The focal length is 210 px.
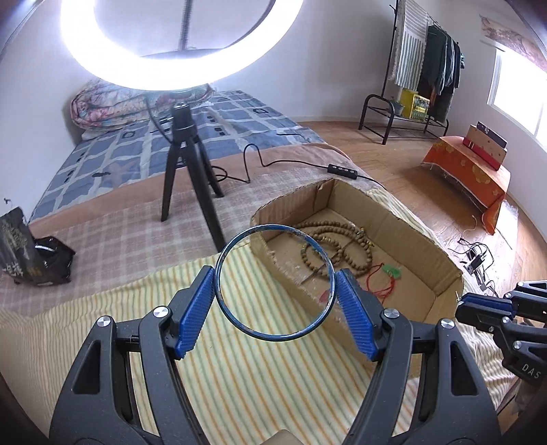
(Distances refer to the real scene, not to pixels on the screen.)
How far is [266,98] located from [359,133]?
0.859 meters

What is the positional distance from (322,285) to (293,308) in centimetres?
4.8

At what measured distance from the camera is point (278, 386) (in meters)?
0.160

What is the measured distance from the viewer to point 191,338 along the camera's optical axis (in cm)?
7.1

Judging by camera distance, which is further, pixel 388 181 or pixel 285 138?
pixel 388 181

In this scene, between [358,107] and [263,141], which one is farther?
[358,107]

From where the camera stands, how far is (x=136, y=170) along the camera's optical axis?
45.1cm

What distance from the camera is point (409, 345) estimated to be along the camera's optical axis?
0.051 metres

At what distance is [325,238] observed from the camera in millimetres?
287

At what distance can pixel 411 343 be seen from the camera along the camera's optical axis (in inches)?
2.03

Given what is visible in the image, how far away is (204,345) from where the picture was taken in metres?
0.187

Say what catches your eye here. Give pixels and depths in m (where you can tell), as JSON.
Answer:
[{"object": "blue bangle", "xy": [275, 282]}, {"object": "striped sheet", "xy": [239, 377], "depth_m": 0.165}]

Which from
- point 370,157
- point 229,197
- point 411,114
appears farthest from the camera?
point 411,114

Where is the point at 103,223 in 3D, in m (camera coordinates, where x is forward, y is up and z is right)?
(0.298, -0.013, -0.320)

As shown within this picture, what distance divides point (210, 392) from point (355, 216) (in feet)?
1.019

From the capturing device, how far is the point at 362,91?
169.9 cm

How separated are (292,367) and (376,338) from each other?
0.160m

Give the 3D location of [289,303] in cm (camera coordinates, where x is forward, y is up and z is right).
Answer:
(23.2, -10.2, 1.7)
